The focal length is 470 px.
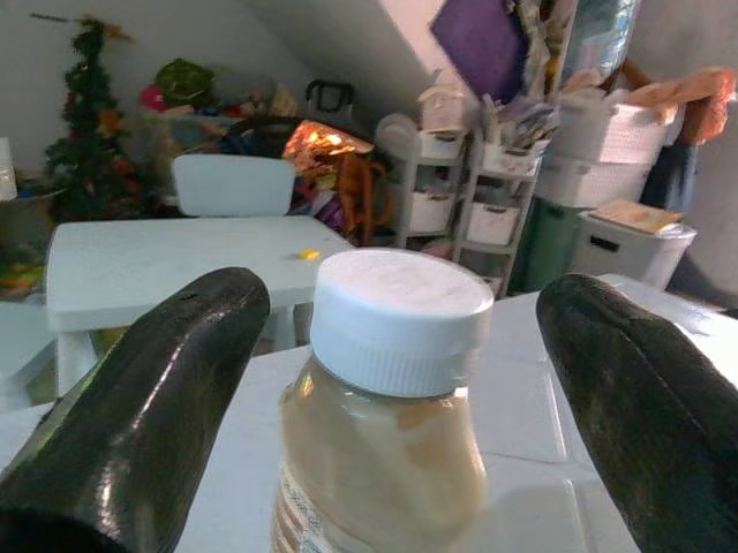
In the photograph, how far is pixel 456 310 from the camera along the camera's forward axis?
0.252 feet

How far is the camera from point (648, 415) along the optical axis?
0.07 metres

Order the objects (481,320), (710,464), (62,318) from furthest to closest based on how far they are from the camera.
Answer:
(62,318) → (481,320) → (710,464)

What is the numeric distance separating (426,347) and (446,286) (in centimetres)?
1.7

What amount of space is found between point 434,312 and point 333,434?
3.0cm

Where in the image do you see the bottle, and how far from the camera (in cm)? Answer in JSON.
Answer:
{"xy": [386, 451], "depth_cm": 8.4}

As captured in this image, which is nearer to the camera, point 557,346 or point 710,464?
point 710,464

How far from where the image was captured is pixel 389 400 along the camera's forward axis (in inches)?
3.17

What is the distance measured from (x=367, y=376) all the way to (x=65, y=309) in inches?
37.69

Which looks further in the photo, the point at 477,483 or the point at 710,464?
the point at 477,483

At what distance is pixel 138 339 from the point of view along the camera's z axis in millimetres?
68

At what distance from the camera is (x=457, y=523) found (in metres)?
0.10

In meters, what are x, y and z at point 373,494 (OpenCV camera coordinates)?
(0.001, 0.042, 0.087)

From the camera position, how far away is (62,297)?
2.886ft

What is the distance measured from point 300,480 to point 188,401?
0.03 meters

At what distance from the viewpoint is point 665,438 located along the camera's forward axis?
6.5cm

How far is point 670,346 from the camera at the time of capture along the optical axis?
7.0 centimetres

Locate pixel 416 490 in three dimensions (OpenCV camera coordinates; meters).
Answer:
(0.009, 0.041, 0.088)
